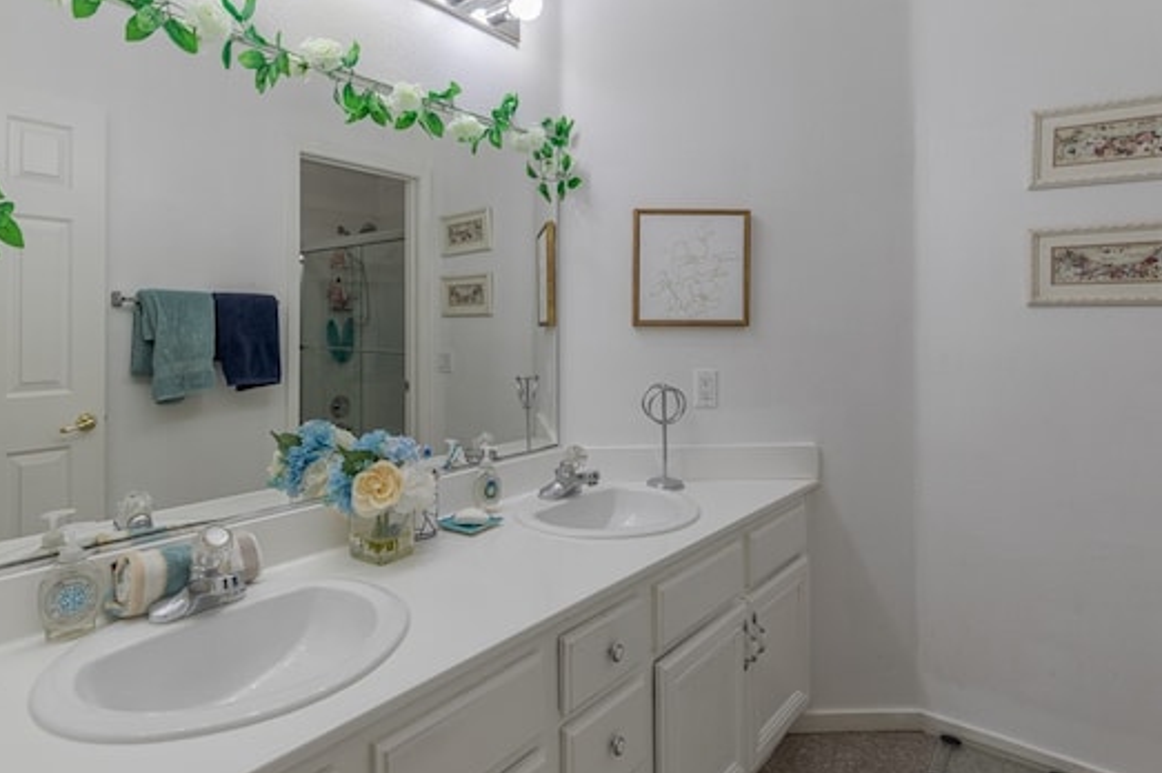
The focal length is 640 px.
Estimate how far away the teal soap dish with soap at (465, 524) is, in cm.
146.8
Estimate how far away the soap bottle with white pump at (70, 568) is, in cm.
94.8
